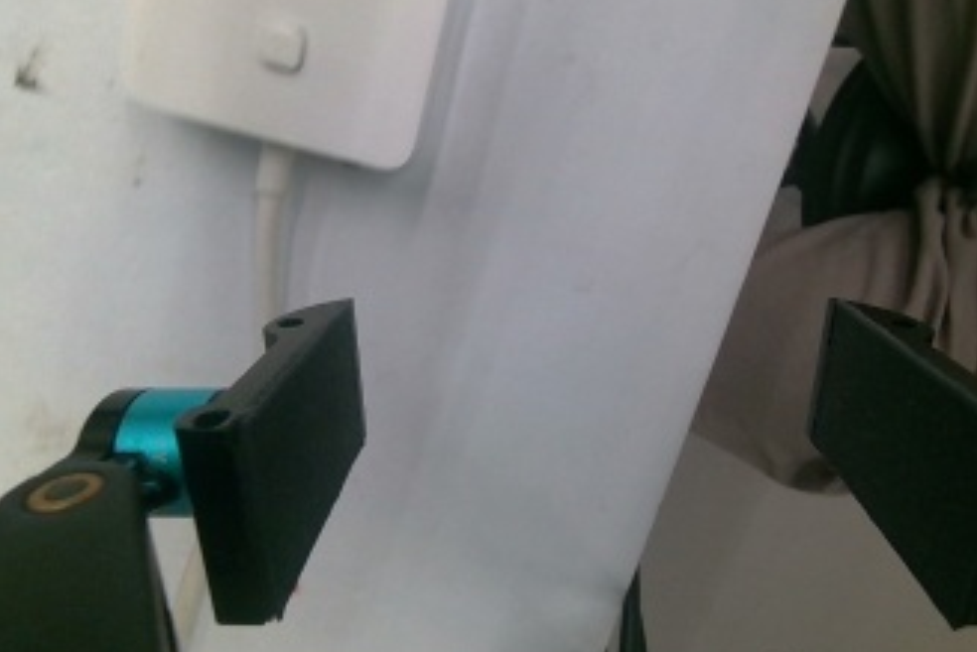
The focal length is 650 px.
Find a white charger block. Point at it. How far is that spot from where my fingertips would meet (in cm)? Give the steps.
Where the fingertips would meet: at (585, 376), depth ≈ 11.4 cm
White charger block: at (287, 58), depth ≈ 18.6 cm
Forward = object depth - fingertip depth = 18.6 - 11.4 = 7.2 cm
Right of the fingertips ≈ -8.0 cm
Down from the fingertips ≈ -8.7 cm
Distance = √(forward² + right² + down²) = √(7.2² + (-8.0)² + (-8.7)²) = 13.8 cm
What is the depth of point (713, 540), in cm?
103.6
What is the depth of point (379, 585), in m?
0.274
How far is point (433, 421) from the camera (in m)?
0.255
